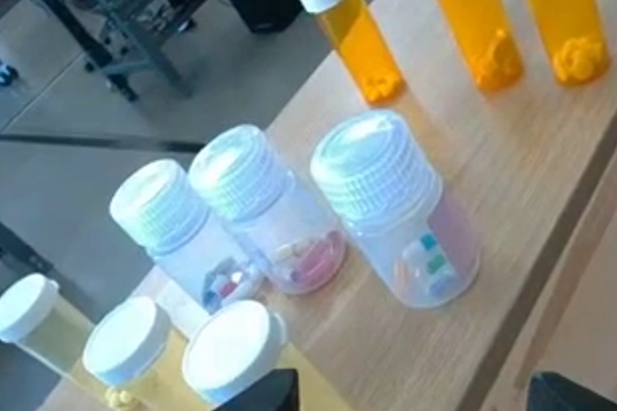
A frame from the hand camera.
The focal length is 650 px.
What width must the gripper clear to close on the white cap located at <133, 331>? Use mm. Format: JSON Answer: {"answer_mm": 25}
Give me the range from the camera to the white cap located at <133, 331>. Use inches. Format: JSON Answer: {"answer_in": 7.1}
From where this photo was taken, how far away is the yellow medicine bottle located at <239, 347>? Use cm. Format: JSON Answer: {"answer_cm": 15.4}
